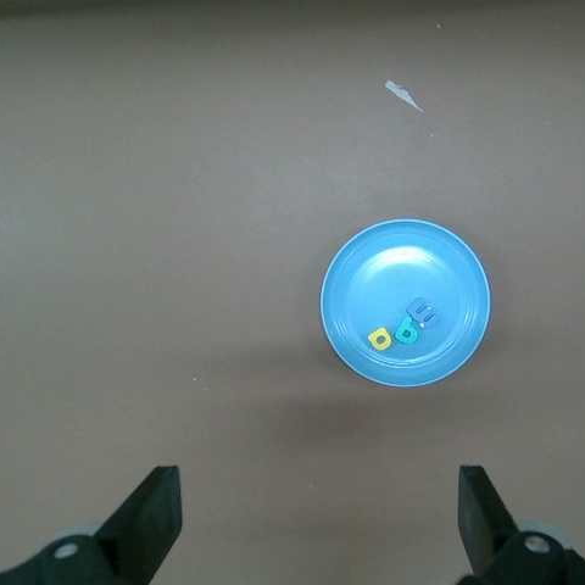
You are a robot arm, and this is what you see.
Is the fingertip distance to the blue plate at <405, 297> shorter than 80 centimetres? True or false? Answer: True
